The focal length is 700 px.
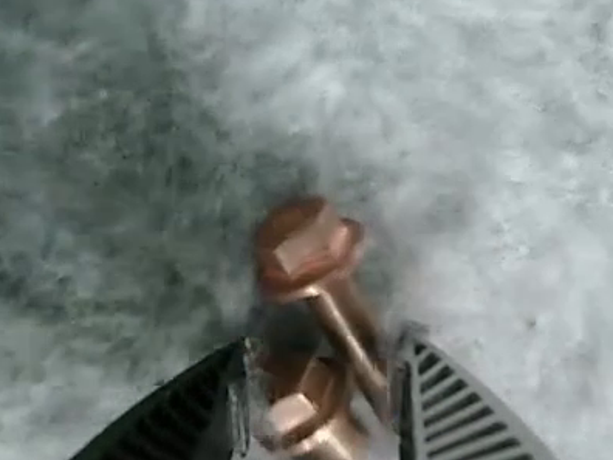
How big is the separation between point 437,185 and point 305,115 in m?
0.031

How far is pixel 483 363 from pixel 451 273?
0.022m

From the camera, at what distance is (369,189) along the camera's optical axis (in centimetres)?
13.7

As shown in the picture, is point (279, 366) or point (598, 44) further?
point (598, 44)

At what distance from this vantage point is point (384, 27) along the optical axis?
5.32 inches

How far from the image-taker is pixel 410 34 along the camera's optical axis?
0.451 feet

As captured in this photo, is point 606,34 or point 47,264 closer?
point 47,264

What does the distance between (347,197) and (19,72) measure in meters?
0.062

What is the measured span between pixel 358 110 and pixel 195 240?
0.040 m

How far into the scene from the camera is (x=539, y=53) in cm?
14.8

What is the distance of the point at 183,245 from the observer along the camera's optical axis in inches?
4.92

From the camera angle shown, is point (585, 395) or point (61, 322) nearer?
point (61, 322)

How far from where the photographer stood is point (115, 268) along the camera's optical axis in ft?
0.397

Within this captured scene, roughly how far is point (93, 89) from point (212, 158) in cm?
2.3

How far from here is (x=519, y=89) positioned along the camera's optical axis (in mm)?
147

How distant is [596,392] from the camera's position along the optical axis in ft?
0.533

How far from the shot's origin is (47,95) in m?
0.115

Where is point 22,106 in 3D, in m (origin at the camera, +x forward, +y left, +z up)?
(0.114, 0.046, 0.020)

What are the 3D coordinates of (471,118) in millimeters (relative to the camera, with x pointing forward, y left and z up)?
(144, -33, 22)

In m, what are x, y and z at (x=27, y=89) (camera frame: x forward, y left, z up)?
(0.114, 0.045, 0.023)

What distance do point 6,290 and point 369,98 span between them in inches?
2.91
